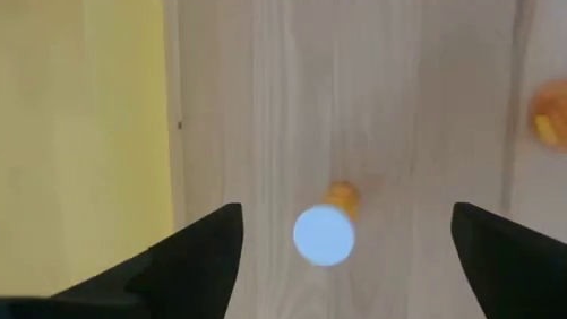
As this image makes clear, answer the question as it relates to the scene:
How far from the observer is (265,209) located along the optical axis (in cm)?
22.6

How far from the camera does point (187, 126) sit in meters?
0.232

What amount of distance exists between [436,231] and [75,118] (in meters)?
0.239

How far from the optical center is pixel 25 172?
0.884 ft

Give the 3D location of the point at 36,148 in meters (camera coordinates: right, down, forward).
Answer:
(-0.168, -0.007, 0.264)

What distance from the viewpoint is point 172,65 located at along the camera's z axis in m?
0.229

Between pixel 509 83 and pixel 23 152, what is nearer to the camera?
pixel 509 83

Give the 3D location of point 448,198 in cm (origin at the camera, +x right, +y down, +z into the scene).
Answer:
(9.2, 2.2, 19.5)

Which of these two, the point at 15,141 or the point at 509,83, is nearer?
the point at 509,83

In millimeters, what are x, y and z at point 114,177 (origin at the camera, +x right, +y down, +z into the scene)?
(-110, 12, 251)

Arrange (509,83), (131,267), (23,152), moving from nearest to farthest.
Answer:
(131,267) < (509,83) < (23,152)

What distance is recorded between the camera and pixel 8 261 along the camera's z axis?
284 mm

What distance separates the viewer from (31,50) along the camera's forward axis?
25.5cm

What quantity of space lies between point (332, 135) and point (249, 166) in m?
0.054

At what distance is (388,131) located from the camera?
0.200 meters

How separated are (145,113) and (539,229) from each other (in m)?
0.240

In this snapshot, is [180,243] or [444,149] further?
[444,149]

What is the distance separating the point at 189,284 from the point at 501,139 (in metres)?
0.177

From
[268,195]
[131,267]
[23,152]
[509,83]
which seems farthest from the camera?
[23,152]

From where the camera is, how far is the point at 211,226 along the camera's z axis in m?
0.091

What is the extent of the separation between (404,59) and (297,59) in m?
0.060

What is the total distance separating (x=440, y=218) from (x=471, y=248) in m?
0.114

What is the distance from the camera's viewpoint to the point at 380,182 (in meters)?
0.205
